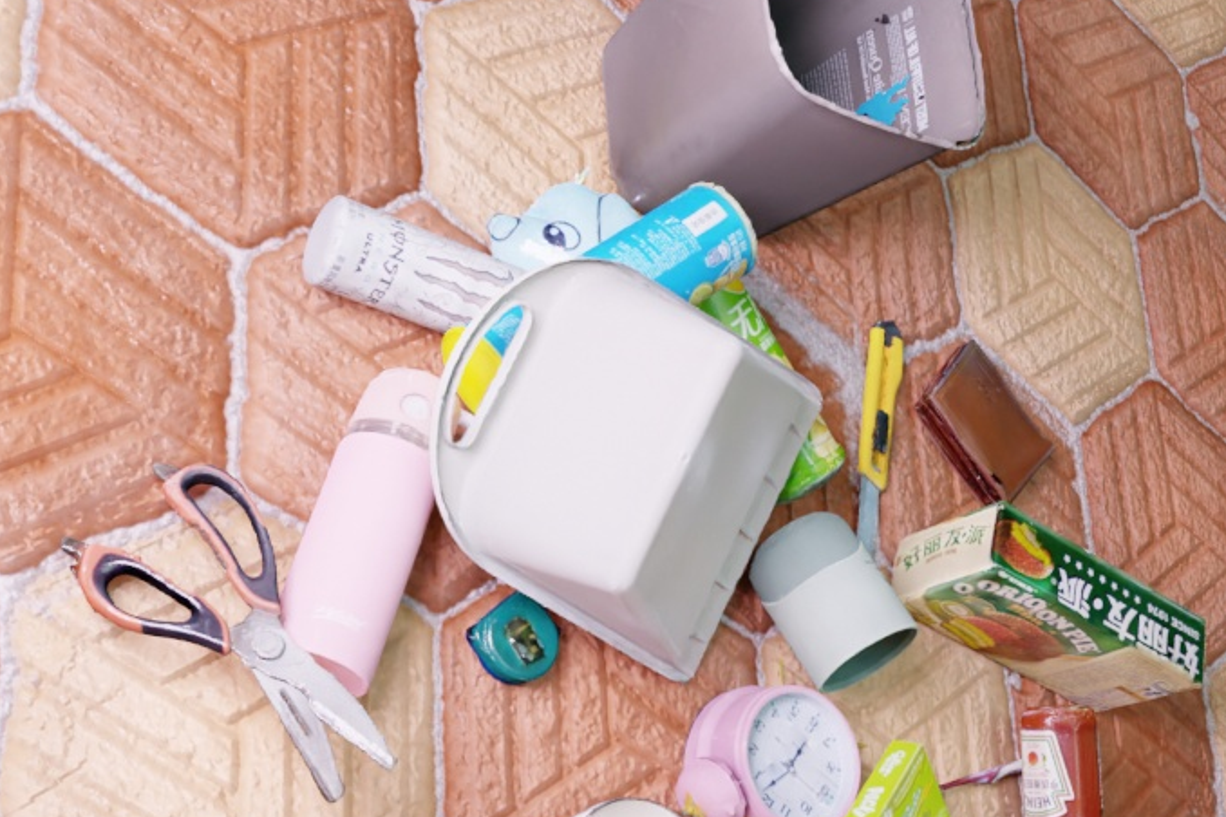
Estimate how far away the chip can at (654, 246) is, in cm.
105.2
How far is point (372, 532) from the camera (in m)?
0.94
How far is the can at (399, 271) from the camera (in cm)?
105.2
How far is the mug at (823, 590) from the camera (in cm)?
116.9
